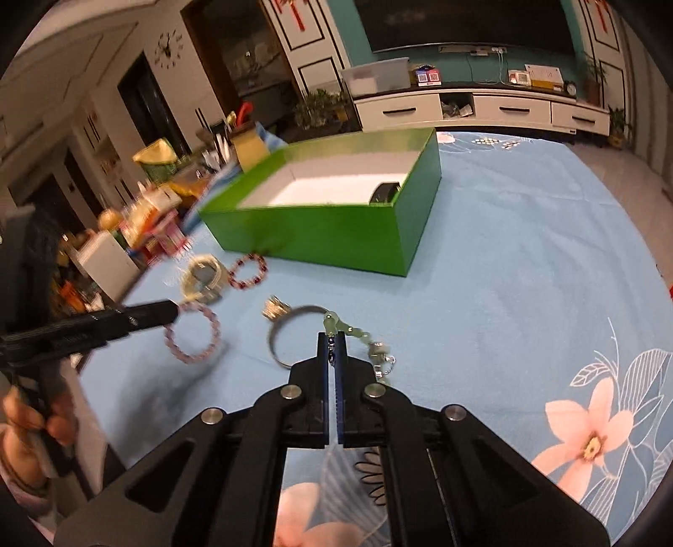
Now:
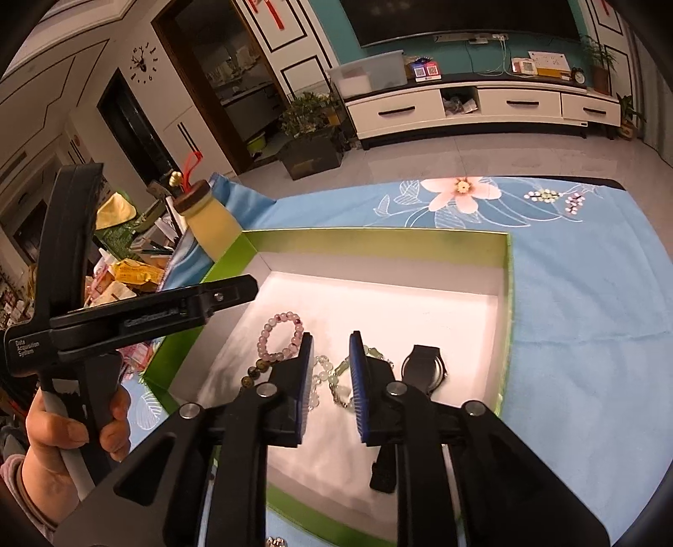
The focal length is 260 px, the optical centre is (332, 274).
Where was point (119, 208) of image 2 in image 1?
[163, 150]
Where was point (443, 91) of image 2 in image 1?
[442, 95]
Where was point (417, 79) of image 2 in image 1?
[420, 84]
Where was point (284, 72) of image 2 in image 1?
[301, 69]
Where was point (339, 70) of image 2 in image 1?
[350, 71]
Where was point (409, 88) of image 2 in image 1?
[412, 91]
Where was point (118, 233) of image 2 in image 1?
[160, 170]
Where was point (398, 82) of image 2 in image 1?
[402, 86]
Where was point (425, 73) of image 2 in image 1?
[427, 79]
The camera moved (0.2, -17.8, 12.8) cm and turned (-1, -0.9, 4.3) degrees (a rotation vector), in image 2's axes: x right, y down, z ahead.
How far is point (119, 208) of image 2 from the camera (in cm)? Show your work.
In image 1: (163, 150)
Lens distortion: too large to triangulate
Estimated depth ≈ 46.6 cm
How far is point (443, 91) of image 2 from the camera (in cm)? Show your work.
In image 1: (442, 95)
Lens distortion: too large to triangulate
Estimated depth ≈ 120.8 cm
